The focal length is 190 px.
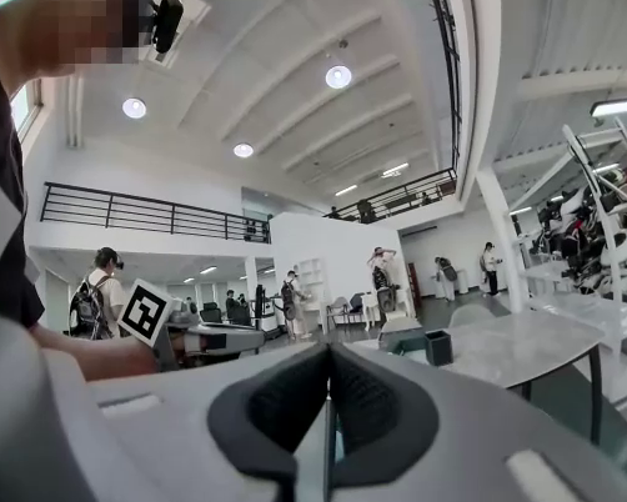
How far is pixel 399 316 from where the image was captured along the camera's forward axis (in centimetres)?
318.3

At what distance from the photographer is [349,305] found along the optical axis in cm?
464.4

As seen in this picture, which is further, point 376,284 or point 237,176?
point 237,176

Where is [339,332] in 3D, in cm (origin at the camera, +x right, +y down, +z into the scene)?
(59.7, 197.5, 431.0)

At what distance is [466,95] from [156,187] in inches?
265.72

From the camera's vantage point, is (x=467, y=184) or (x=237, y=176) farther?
(x=237, y=176)

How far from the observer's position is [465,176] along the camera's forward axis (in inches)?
123.17

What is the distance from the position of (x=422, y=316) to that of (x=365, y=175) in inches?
283.04

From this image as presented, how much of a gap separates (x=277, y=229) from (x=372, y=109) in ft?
17.60

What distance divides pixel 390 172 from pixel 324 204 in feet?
12.12

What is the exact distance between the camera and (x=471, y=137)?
6.399 ft

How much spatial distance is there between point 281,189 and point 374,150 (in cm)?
429.5

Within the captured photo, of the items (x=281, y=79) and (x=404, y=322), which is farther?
(x=281, y=79)

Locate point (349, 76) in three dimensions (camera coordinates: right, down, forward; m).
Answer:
(0.676, -3.652, 3.058)

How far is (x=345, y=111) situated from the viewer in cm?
554.1

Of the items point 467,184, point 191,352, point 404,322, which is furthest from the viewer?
point 467,184

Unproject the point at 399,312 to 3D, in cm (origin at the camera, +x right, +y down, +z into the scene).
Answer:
(162.9, 119.8, 331.4)

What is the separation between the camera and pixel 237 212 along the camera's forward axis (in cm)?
615.3

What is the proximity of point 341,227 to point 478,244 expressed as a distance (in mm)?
4642

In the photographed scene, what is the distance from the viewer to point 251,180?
22.352 feet

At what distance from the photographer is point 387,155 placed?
7621 millimetres

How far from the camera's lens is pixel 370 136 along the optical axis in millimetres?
6510

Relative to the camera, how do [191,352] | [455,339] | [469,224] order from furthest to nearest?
[469,224], [455,339], [191,352]
